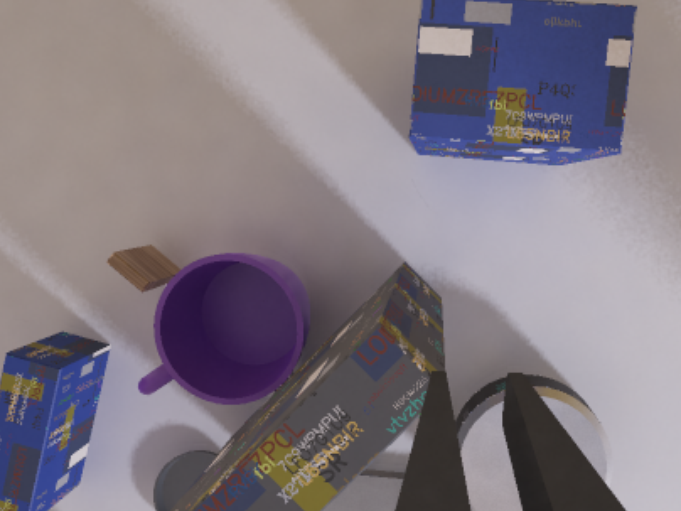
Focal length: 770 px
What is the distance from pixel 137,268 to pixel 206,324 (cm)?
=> Approx. 6 centimetres.
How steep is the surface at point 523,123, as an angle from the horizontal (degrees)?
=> Approx. 0 degrees.
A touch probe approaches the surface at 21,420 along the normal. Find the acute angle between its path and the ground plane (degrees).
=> Approx. 90 degrees.
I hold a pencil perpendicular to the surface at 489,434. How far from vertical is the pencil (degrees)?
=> Approx. 0 degrees.
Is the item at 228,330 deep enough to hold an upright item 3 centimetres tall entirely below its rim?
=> Yes.
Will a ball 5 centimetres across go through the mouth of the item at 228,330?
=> Yes.
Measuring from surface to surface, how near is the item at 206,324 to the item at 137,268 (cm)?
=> Approx. 1 centimetre.
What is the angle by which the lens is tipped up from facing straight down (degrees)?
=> Approx. 9 degrees.
